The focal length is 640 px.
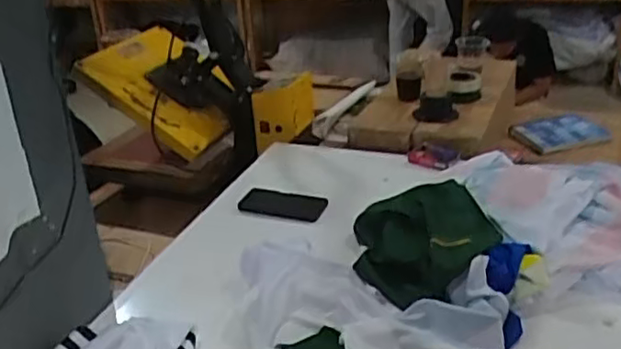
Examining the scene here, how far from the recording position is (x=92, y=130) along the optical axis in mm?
2227

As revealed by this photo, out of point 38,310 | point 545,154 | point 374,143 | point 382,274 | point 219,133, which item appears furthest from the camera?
point 219,133

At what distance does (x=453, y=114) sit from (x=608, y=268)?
1.869 feet

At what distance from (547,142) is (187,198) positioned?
3.085 ft

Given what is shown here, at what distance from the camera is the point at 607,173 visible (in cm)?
120.1

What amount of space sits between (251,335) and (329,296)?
0.474 feet

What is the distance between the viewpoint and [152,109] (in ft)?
5.238

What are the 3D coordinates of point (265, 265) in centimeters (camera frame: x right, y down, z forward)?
(-7.0, 14.4, 101.5)

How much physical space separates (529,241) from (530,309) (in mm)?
98

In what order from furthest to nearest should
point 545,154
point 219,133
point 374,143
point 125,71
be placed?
point 125,71, point 219,133, point 545,154, point 374,143

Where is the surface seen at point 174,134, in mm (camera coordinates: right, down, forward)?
(-339, -99, 1596)

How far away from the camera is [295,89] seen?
62.09 inches

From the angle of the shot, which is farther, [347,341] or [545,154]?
[545,154]

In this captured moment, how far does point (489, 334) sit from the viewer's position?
2.806ft

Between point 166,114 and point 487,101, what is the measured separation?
773 millimetres

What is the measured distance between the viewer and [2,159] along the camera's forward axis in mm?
792

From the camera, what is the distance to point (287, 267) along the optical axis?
1.020 meters

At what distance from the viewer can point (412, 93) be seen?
1542 millimetres

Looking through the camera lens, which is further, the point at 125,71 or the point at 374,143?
the point at 125,71

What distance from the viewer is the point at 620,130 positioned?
1647 mm

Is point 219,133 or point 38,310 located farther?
point 219,133

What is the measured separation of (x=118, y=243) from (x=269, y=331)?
0.569 metres

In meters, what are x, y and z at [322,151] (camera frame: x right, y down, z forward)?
(0.026, -0.050, 1.368)
